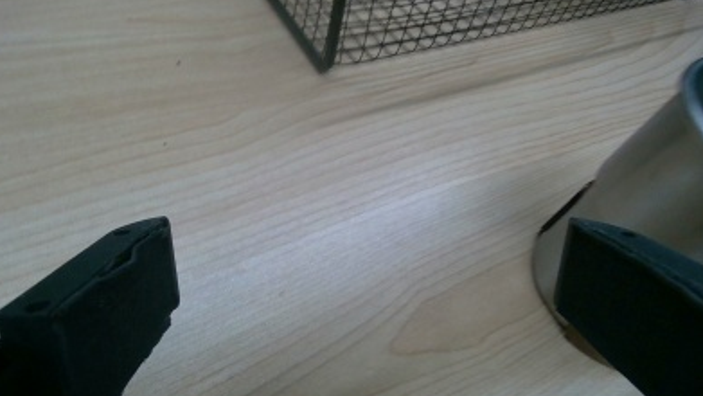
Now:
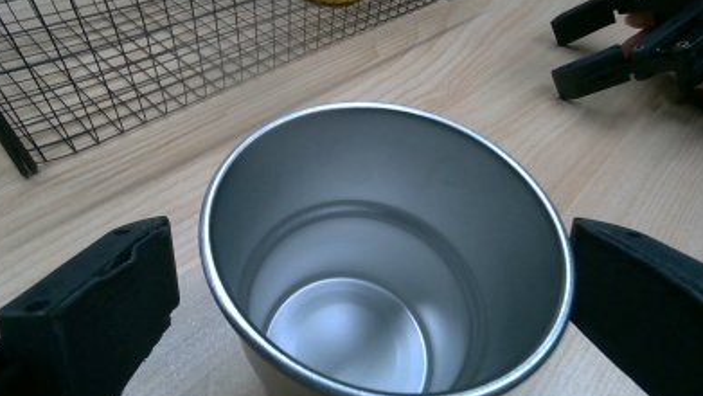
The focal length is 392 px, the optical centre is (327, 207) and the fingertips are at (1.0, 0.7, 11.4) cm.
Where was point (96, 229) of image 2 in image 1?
[380, 130]
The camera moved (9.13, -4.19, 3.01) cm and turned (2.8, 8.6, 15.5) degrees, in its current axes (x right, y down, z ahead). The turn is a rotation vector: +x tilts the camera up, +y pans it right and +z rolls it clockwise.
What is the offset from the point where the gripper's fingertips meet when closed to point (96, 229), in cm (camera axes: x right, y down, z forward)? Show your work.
Match in image 1: (380, 130)
Lens distortion: small
Corrected for the turn = (380, 130) rotated by (-2.8, -8.6, -15.5) degrees = (302, 147)
Parallax in x = 302 - 96 = 206 px
Pixels from centre = 302 - 327 = -25 px
Depth = (focal length * move right - pixels from centre * move ahead) / parallax = (392 * 9.13 - (-25) * 3.01) / 206 = (3578.96 - (-75.25)) / 206 = 3654.21 / 206 = 17.7 cm
Right of the camera = (x - centre x) * depth / focal length = (96 - 327) * 17.7 / 392 = -10.4 cm
Down from the camera = (y - centre y) * depth / focal length = (229 - 207) * 17.7 / 392 = 1.0 cm
From the fingertips = (right, down, depth) - fingertips = (-10.4, 1.0, 17.7) - (1.0, 0.7, 11.4) = (-11.4, 0.3, 6.3) cm
Would the fingertips close on that exact spot? no
